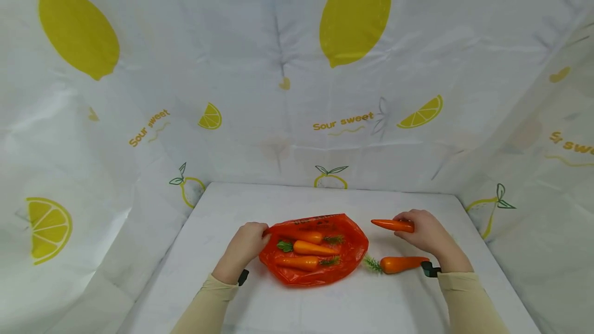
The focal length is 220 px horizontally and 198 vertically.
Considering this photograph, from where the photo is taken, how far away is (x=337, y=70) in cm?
50.7

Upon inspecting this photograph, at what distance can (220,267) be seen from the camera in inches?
19.61

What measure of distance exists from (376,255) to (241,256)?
40.9 centimetres

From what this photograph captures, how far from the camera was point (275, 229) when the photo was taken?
0.628 m

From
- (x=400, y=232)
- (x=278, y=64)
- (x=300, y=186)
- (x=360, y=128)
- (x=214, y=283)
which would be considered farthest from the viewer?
(x=300, y=186)

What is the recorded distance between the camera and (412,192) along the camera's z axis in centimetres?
86.0

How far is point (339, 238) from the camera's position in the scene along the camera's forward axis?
26.77 inches

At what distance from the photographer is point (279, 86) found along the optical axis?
557 mm

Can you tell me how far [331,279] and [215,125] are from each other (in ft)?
1.992

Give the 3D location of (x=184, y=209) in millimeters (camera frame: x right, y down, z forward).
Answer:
(-397, 173, 806)

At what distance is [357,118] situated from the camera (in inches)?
23.78

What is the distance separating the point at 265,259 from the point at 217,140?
449 millimetres

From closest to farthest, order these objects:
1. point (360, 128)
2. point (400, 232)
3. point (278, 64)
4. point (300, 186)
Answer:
1. point (278, 64)
2. point (400, 232)
3. point (360, 128)
4. point (300, 186)

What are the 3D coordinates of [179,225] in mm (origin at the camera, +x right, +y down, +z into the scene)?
(-396, 232, 773)

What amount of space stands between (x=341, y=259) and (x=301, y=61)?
587 mm

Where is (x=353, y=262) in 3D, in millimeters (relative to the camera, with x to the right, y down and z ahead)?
(170, 288, 590)

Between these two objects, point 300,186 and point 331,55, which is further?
point 300,186

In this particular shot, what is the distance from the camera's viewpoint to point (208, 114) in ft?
2.128

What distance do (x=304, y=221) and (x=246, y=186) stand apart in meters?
0.376

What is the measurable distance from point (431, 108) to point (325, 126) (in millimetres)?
286

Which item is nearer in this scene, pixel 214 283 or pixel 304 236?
pixel 214 283

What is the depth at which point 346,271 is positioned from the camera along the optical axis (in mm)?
591

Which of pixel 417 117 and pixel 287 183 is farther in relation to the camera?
pixel 287 183
